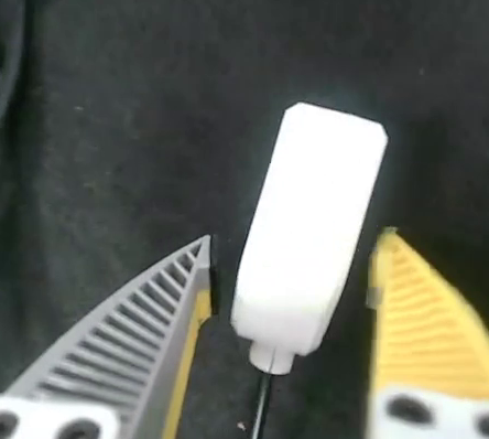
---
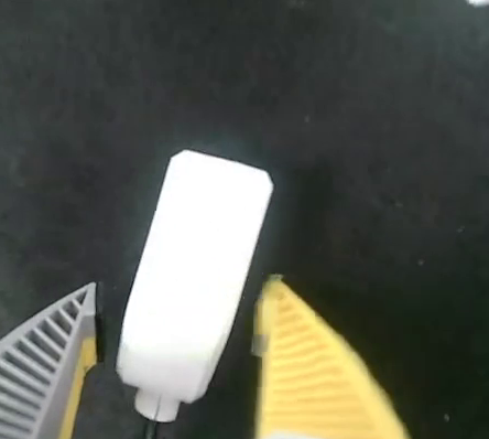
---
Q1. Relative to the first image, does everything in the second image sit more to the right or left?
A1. Left

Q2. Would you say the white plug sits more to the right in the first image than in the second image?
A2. Yes

